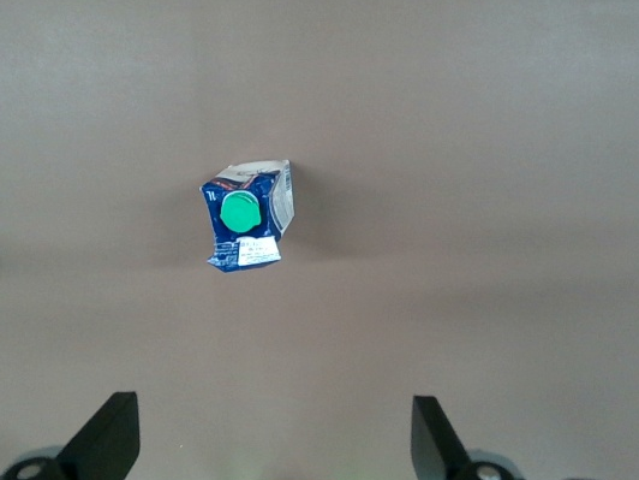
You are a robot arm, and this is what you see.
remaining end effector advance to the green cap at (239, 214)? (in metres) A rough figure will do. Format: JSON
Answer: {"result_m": 0.22}
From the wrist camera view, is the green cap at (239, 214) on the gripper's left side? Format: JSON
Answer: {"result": true}
